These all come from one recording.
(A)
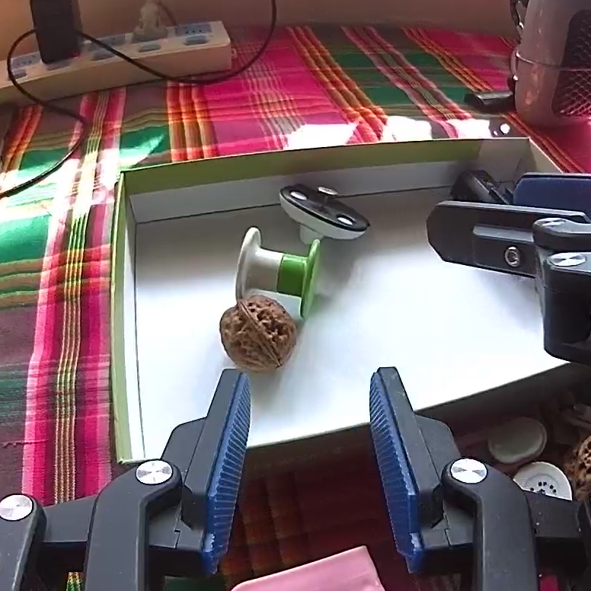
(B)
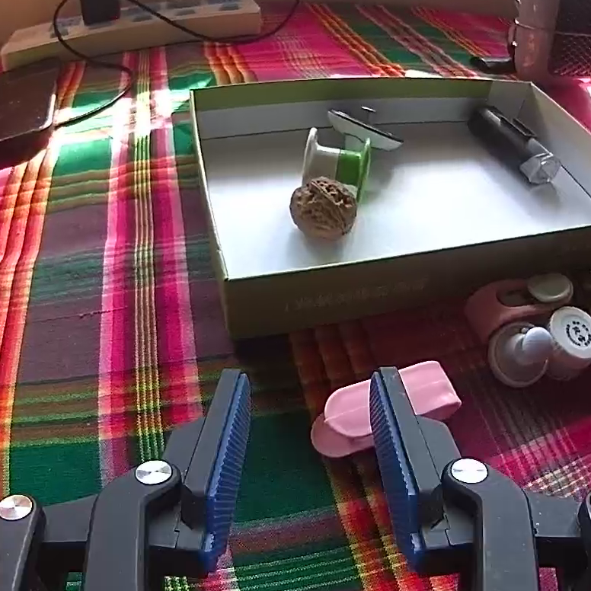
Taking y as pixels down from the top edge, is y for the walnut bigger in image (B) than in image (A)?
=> no
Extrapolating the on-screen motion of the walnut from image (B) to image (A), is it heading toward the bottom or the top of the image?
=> the bottom
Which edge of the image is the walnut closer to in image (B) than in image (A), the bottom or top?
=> top
